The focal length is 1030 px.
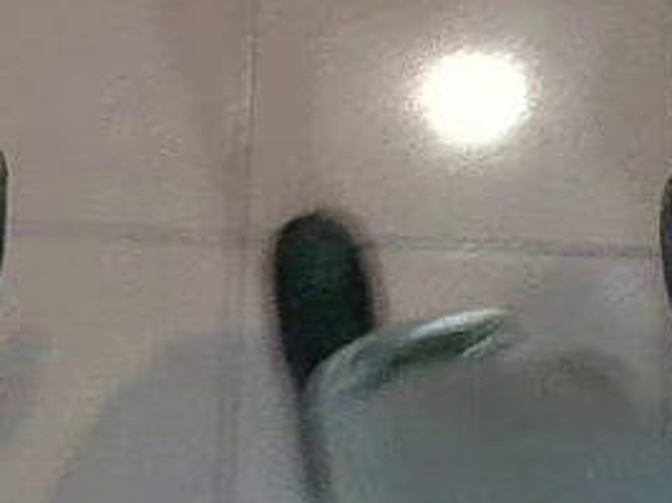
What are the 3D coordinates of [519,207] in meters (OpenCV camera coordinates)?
(0.117, -0.029, 0.664)

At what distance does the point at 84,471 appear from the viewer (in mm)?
656

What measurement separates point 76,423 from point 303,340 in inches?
6.09

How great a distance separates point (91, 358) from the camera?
25.62 inches

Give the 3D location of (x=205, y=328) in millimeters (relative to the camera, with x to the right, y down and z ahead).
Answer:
(-84, 48, 656)

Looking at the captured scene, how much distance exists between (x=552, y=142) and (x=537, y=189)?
32mm

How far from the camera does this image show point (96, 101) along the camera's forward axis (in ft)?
2.094

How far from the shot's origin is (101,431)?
655 mm

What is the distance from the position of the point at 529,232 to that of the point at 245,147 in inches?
7.47

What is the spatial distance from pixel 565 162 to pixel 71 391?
347mm

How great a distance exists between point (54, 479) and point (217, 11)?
31.4 cm

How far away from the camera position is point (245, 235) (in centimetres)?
65.4

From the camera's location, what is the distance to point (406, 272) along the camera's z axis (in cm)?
66.3

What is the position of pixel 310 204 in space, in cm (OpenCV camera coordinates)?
(-1.7, -3.0, 65.6)

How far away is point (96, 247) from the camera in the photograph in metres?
0.647

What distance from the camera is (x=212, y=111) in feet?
2.116

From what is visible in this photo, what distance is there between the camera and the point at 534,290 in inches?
26.25

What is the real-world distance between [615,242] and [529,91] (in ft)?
0.363
